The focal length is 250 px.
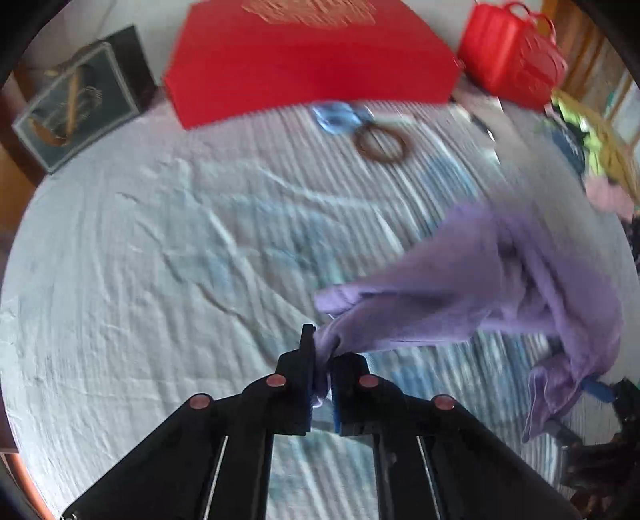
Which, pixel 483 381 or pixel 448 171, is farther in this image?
pixel 448 171

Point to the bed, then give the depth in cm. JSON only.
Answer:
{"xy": [140, 260], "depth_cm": 16.6}

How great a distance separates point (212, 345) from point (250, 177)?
0.451 feet

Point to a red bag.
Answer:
(512, 52)

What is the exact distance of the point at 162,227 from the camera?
0.583 feet

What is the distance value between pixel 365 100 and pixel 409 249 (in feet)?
0.696

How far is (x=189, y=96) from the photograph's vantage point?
0.195 m

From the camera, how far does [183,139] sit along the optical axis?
0.222m

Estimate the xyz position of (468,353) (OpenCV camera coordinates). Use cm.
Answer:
(10.7, 5.8, 14.5)

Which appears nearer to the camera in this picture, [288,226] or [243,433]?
[243,433]

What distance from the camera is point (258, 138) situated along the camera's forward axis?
0.712 feet

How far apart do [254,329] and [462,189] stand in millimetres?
219

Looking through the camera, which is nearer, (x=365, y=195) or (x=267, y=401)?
(x=267, y=401)

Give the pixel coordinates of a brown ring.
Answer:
[382, 146]

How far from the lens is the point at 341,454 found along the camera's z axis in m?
0.121

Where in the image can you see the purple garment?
(492, 280)

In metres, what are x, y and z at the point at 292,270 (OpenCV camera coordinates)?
(-0.016, 0.000, 0.165)

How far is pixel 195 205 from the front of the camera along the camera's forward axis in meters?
0.185

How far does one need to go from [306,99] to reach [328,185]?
14.4 centimetres

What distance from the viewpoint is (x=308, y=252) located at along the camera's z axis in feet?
0.559

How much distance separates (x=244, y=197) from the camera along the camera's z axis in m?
0.188

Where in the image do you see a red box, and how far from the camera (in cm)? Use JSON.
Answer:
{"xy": [312, 60], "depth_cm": 19.5}
